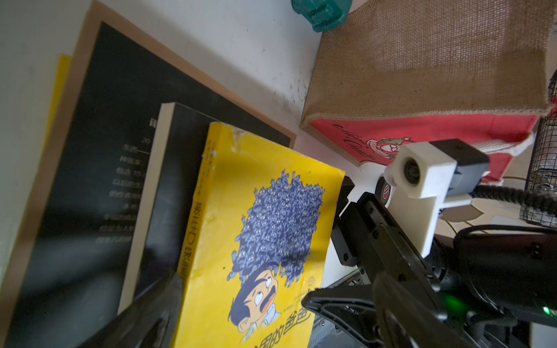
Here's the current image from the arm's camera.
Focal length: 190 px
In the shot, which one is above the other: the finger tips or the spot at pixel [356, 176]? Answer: The spot at pixel [356, 176].
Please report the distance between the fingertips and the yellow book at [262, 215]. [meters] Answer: 0.040 meters.
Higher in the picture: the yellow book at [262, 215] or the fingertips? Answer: The yellow book at [262, 215].
